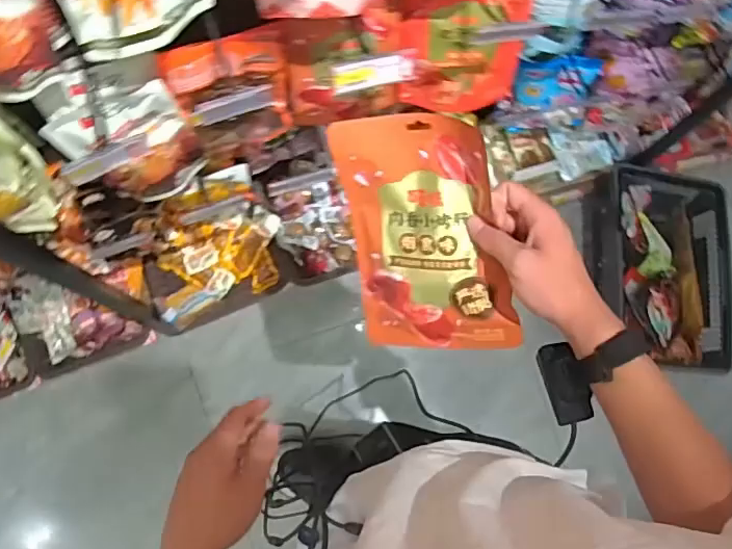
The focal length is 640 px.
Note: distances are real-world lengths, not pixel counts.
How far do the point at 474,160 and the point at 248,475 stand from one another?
29.9 centimetres

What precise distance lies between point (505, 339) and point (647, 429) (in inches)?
6.54

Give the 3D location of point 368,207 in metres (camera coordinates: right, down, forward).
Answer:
(0.002, -0.058, 0.558)

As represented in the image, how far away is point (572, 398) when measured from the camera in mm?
505

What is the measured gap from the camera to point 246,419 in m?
0.511

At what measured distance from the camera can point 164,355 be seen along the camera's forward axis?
1407mm

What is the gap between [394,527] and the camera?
1.450ft

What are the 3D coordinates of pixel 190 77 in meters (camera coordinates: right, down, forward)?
(-0.208, -0.246, 0.736)

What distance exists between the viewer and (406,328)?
0.596 metres

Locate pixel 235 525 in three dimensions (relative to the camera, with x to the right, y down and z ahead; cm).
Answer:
(-9.6, 18.2, 43.4)

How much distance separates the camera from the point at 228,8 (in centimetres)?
67.6

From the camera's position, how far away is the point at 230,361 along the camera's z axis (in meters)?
1.467

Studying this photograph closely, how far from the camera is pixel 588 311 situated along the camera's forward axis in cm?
47.1

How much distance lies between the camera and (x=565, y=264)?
1.567 ft
